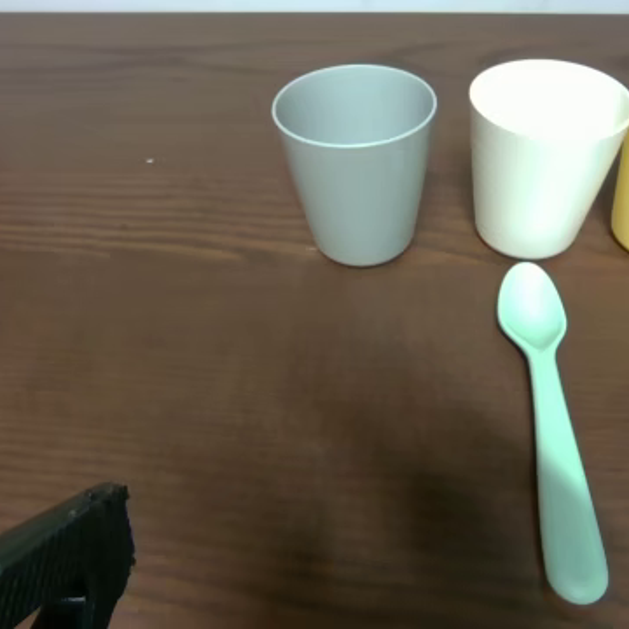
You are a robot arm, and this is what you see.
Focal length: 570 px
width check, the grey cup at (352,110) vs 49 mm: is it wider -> yes
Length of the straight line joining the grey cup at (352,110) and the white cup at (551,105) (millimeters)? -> roughly 107 mm
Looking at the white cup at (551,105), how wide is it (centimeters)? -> roughly 6.6 cm
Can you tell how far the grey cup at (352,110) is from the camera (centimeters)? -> roughly 30.1 cm
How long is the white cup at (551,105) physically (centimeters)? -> roughly 9.9 cm
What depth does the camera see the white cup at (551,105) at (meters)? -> roughly 0.304 m
